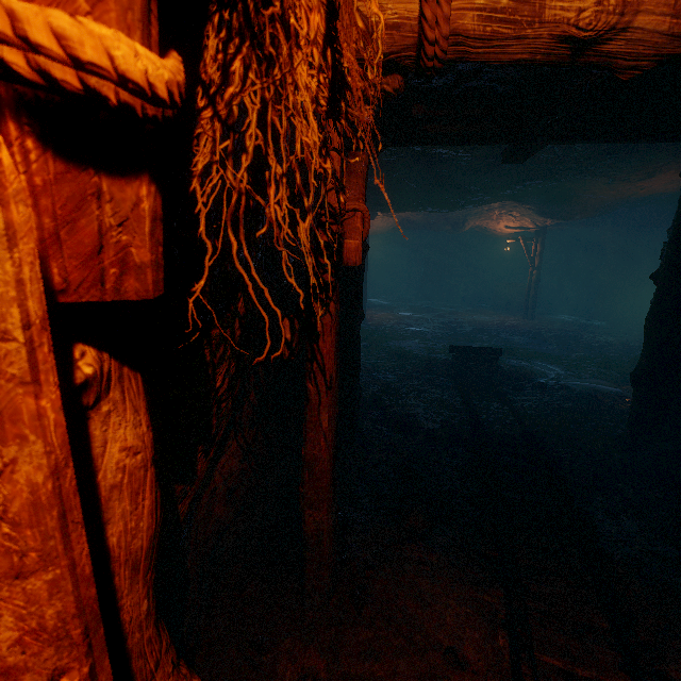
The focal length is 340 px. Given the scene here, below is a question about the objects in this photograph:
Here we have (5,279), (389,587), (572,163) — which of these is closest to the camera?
(5,279)

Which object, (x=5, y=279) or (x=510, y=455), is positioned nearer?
(x=5, y=279)

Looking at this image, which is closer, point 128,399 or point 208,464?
point 128,399

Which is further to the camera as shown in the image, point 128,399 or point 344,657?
point 344,657

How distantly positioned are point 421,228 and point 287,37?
21108mm

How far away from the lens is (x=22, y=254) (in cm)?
41

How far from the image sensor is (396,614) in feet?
8.39

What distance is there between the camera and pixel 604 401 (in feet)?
22.2

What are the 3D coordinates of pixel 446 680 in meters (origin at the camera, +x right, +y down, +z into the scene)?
(0.68, 2.19, 2.20)

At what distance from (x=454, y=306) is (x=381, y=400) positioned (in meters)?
18.3

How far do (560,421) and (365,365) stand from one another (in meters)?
4.51

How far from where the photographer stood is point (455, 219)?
17.9 m

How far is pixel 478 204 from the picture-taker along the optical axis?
11.8m

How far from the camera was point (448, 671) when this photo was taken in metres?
2.24

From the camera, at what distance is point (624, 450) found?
493 cm

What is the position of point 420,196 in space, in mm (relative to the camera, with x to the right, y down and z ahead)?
(2439, -4377, 10336)

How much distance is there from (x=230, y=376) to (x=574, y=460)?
5.10 m

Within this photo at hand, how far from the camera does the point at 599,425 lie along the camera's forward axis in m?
5.78

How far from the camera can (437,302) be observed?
25.5 meters

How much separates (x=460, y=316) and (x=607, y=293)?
24.8 feet

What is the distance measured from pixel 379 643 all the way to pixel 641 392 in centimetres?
468

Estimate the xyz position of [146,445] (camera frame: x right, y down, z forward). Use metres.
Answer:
(-0.42, 0.23, 0.74)

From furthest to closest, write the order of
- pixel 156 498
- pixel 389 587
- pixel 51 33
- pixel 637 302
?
pixel 637 302, pixel 389 587, pixel 156 498, pixel 51 33
